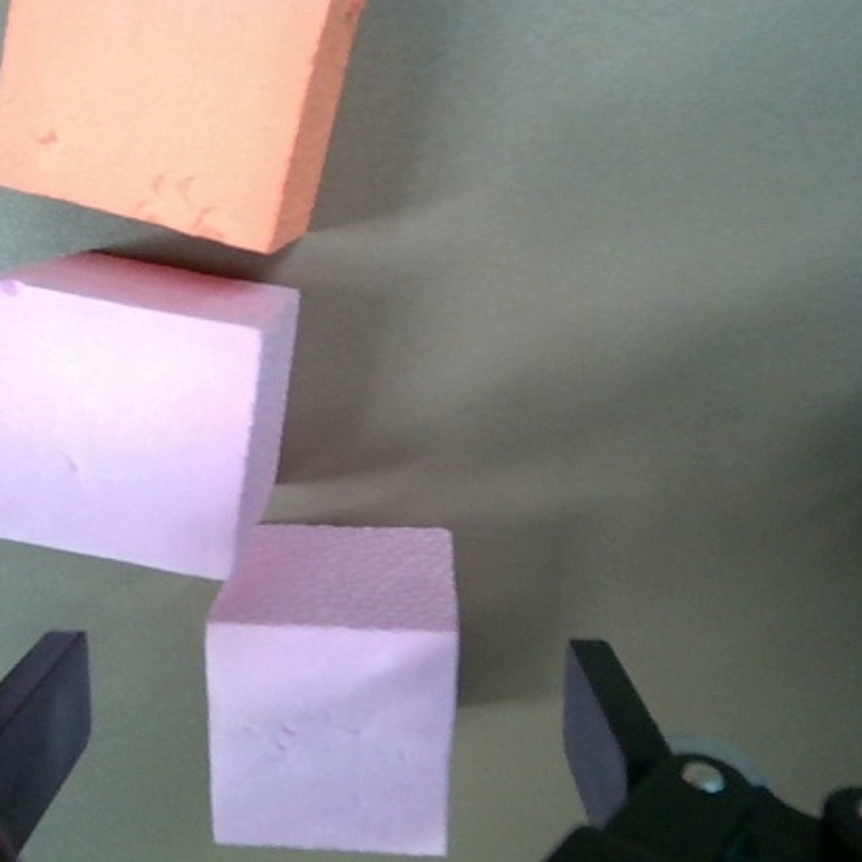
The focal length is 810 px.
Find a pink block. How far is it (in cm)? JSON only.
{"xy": [333, 643], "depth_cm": 18.8}
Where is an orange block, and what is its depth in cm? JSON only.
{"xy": [178, 42], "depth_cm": 15.8}
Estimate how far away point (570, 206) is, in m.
0.218
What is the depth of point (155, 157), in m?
0.164
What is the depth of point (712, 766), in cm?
10.6
